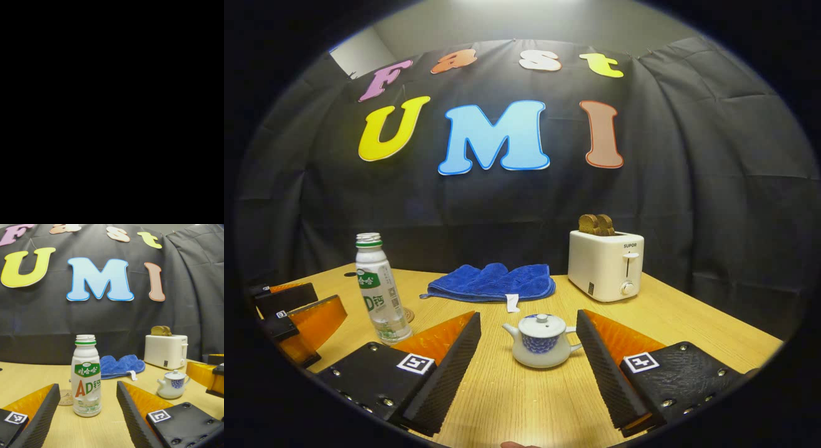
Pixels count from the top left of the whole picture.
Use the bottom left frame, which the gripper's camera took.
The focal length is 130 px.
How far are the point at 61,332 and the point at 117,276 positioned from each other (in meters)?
0.475

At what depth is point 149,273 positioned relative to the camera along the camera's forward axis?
0.715 m

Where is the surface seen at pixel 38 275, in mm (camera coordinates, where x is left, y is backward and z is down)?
(389, -533, -381)

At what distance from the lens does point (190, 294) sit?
766 millimetres

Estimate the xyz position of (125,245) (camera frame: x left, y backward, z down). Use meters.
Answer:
(-0.140, -0.667, -0.701)

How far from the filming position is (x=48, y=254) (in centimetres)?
53.3

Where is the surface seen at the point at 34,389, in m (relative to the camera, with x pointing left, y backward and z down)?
(0.240, -0.323, 0.205)

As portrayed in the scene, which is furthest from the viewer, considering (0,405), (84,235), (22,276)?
(84,235)

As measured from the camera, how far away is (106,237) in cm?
62.8

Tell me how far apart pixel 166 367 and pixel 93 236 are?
98.4 cm

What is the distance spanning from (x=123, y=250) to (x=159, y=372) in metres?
0.836

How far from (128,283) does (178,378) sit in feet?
2.030

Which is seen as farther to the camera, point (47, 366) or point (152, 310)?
point (152, 310)

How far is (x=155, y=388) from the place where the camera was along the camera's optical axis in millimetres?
360

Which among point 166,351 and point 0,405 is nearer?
point 0,405

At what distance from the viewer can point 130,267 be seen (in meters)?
0.677

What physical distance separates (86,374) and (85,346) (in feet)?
0.187

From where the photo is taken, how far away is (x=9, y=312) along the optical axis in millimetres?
510

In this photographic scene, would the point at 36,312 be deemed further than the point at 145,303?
No

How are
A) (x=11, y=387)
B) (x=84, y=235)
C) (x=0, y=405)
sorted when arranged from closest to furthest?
(x=0, y=405) < (x=11, y=387) < (x=84, y=235)

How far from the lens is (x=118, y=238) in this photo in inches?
25.53

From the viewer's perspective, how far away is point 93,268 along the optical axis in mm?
616

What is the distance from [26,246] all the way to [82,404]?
0.995 m
